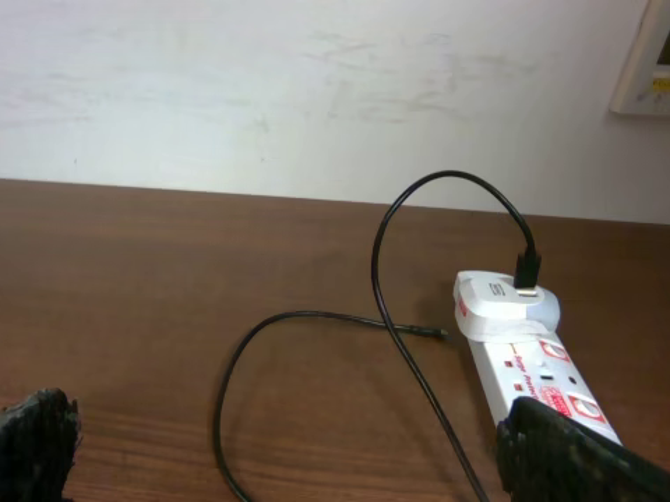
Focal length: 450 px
Can you tell me the distance from the gripper's fingers to the socket seen at 540,377, in centimeters?
~27.8 cm.
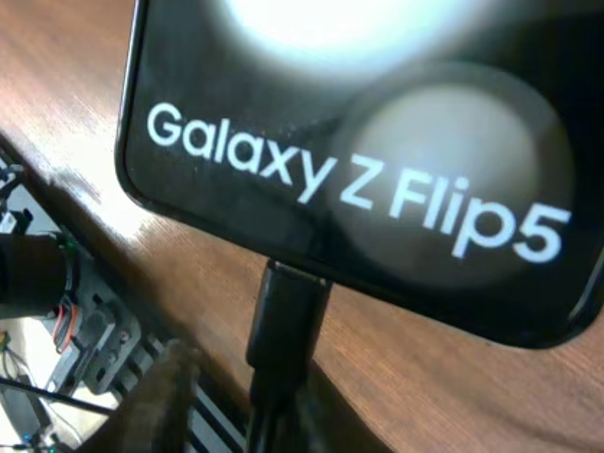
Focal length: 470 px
Can you tell me the distance from the gripper's fingers to the charger, in centimeters?
~2.4 cm.
